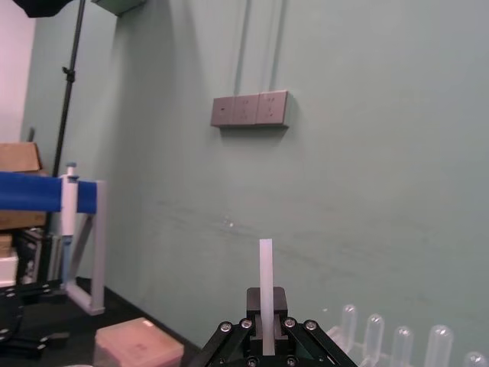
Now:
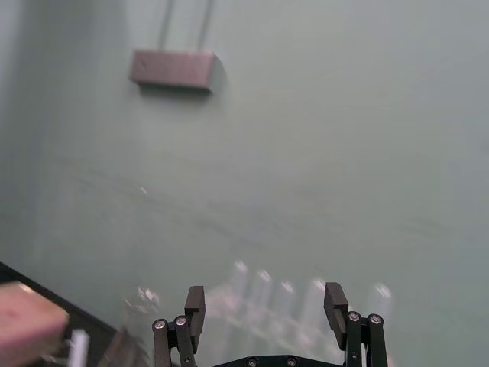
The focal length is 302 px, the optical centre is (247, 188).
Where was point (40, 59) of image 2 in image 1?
[137, 117]
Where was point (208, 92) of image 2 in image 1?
[285, 128]
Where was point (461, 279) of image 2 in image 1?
out of view
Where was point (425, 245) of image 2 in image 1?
out of view
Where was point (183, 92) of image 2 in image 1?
[261, 130]
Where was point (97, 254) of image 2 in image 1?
[193, 286]
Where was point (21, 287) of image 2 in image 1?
[144, 322]
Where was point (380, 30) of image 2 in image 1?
[463, 40]
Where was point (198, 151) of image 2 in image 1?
[279, 185]
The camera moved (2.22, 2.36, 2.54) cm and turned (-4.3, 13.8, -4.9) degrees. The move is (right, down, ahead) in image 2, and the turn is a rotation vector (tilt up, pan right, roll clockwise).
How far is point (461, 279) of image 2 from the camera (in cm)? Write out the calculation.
Match in image 1: out of view, so can't triangulate
Depth by eye ≈ 54.0 cm
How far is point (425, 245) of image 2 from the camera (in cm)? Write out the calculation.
Match in image 1: out of view, so can't triangulate
Depth by eye ≈ 56.6 cm
